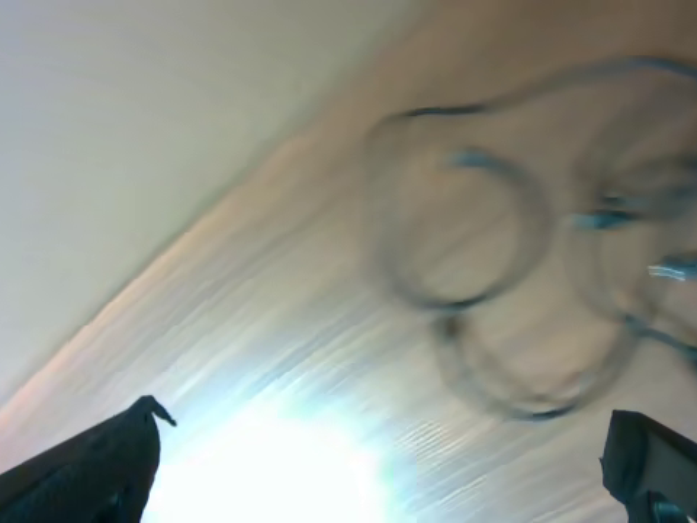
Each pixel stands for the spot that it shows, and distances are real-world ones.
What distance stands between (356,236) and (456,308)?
12.9 centimetres

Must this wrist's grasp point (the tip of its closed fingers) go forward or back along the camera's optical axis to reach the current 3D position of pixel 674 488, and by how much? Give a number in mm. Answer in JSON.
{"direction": "back", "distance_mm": 24}

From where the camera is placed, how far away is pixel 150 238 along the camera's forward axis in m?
0.60

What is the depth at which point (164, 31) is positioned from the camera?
40.4cm

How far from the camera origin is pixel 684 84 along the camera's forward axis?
0.36 metres

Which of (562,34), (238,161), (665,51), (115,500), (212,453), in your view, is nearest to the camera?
(115,500)

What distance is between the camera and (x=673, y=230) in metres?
0.34

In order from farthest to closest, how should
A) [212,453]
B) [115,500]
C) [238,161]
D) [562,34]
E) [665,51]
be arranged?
[238,161]
[212,453]
[562,34]
[665,51]
[115,500]

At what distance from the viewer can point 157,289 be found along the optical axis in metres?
0.60

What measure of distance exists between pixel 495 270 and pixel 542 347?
76mm

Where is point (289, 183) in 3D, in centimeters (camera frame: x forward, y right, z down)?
(53.6, -6.4, -8.7)

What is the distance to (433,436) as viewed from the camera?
0.40 meters

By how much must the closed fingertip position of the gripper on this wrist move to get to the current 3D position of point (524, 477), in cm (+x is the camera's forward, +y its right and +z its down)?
(26.5, 13.1, 13.6)

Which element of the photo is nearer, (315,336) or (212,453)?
(315,336)

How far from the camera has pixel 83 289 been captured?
61.2cm

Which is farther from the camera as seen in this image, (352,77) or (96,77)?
(352,77)

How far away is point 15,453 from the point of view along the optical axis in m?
0.67

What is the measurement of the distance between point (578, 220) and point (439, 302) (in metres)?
0.14

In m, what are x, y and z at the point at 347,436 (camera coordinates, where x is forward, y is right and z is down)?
(0.441, 0.000, 0.163)

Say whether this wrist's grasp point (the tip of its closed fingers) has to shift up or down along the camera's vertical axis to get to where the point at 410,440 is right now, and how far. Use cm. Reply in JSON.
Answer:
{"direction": "down", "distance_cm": 12.3}

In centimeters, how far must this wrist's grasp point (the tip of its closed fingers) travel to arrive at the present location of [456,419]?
32.7

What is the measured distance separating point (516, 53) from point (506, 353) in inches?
11.07

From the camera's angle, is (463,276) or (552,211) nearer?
(552,211)

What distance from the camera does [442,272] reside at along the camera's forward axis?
1.402 ft

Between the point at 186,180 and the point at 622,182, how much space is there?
446 mm

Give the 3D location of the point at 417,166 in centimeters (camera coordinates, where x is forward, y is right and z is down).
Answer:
(46.1, 6.9, -9.4)

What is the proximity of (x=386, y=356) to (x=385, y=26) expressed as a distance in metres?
0.35
